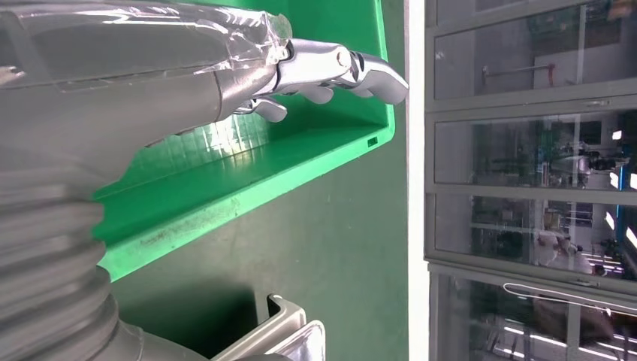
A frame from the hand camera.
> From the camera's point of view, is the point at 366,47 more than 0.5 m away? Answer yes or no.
No
